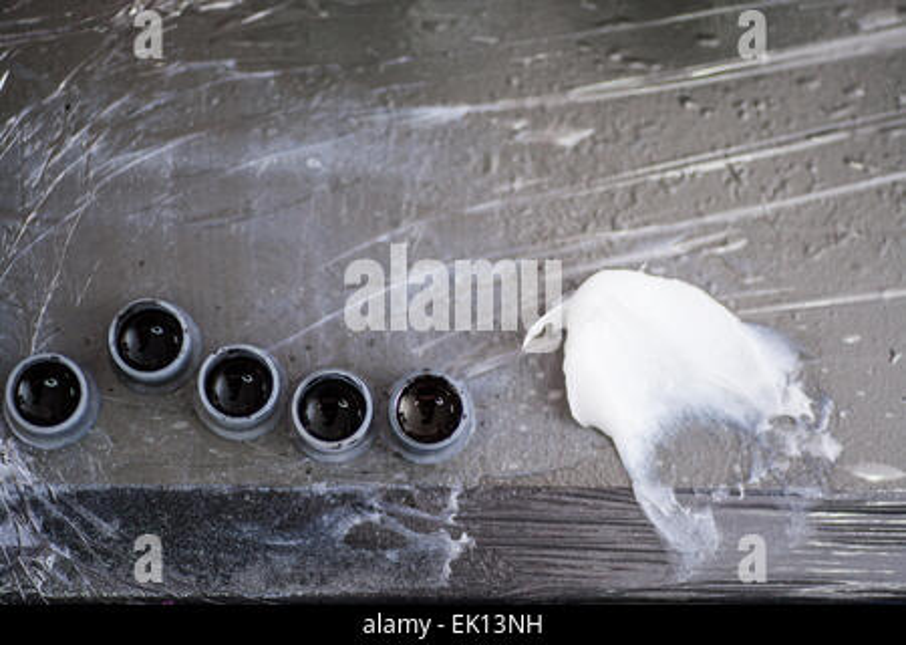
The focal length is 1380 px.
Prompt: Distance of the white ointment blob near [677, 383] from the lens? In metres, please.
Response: 0.23 metres.

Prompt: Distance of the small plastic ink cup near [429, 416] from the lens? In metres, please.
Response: 0.23 metres.

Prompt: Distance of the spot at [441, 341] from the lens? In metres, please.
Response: 0.23 metres.

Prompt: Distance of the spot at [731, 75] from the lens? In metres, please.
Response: 0.24 metres.

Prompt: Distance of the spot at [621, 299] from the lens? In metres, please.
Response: 0.23 metres.

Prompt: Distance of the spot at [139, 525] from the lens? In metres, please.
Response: 0.22 metres.

